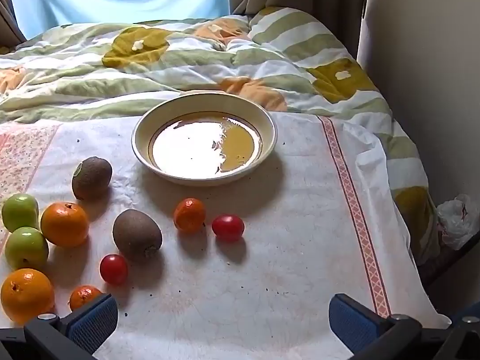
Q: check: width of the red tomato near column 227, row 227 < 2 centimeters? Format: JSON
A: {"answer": false}
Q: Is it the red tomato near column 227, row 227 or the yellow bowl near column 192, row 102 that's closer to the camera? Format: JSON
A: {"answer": "red tomato"}
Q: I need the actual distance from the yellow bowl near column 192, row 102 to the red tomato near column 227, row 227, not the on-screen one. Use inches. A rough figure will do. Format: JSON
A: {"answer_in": 10}
